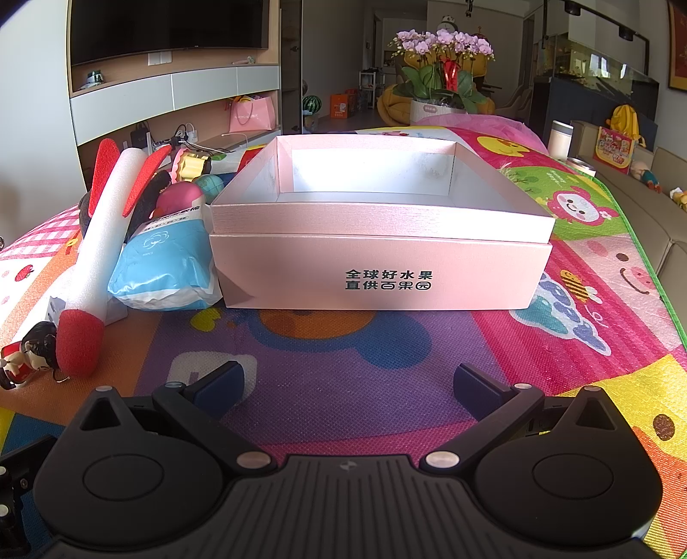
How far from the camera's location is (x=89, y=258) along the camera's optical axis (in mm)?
149

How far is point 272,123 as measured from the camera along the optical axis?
209.1cm

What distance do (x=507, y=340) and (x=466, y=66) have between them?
1.25 meters

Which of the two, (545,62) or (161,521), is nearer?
(161,521)

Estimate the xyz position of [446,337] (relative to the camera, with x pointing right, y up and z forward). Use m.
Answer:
(0.056, -0.028, 0.177)

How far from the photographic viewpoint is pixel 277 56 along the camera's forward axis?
1.87m

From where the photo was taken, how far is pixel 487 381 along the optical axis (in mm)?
100

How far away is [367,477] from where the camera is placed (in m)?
0.05

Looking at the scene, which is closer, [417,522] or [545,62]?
[417,522]

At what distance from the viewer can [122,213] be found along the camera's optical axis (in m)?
0.17

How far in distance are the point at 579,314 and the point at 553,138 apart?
2.524 ft

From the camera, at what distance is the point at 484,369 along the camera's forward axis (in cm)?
15.8

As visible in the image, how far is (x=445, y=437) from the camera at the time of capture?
127 mm

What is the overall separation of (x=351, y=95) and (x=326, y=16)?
127.2cm

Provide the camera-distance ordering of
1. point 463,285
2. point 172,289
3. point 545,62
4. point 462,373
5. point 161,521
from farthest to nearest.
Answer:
point 545,62
point 463,285
point 172,289
point 462,373
point 161,521

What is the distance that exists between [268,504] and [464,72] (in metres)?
1.35

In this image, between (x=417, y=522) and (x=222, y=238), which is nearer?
(x=417, y=522)

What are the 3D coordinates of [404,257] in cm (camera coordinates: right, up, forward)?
(3.0, 1.6, 16.8)

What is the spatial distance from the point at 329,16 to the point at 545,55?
2776 millimetres

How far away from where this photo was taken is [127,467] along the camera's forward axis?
4.5cm

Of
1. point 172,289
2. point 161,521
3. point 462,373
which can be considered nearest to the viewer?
point 161,521

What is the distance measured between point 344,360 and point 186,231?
0.12m

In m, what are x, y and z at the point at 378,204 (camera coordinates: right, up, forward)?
(0.015, 0.041, 0.152)
